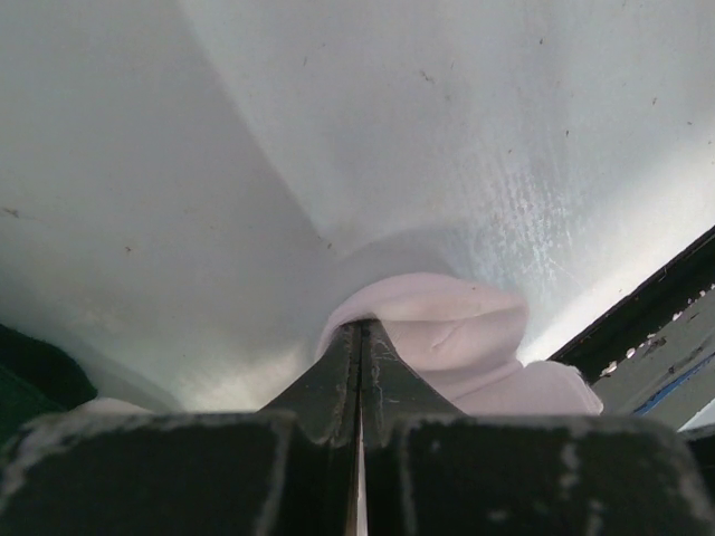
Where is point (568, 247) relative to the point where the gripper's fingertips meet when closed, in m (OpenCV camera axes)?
(0.081, -0.026, 0.035)

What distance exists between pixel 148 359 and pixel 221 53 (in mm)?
78

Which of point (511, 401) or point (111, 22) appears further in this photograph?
point (511, 401)

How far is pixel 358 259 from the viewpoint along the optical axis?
142mm

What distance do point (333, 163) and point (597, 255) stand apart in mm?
129

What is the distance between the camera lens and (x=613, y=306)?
22.8 centimetres

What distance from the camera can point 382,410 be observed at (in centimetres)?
7.7

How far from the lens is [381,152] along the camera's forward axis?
13.0 cm

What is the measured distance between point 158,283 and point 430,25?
0.093m

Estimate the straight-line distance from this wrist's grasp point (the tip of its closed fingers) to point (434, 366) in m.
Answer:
0.033

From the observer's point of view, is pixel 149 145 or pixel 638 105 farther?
pixel 638 105

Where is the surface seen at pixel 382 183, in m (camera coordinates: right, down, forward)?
(0.007, -0.024, 0.134)

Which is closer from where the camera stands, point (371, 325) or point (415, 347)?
point (371, 325)

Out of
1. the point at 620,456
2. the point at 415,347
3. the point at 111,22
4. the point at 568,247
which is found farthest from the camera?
the point at 568,247

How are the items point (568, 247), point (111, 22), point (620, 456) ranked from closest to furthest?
point (620, 456) < point (111, 22) < point (568, 247)

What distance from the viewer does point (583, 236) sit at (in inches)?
7.32

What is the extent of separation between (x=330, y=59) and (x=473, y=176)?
0.192ft

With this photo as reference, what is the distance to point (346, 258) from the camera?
0.461 feet

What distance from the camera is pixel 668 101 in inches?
6.78

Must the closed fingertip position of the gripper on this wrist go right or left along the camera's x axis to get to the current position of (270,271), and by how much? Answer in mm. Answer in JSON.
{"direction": "left", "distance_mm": 25}

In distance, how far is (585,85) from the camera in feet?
0.496

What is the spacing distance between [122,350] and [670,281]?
0.266 metres

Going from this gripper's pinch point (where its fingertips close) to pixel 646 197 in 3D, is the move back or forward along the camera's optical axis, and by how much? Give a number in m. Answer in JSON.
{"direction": "forward", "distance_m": 0.043}

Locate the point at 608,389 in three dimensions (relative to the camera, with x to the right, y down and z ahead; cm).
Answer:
(13.3, 6.4, 25.0)

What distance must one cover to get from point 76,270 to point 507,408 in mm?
144

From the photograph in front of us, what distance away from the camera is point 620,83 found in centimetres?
15.7

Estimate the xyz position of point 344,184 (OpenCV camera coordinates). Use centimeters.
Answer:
(-0.3, -2.2, 12.9)
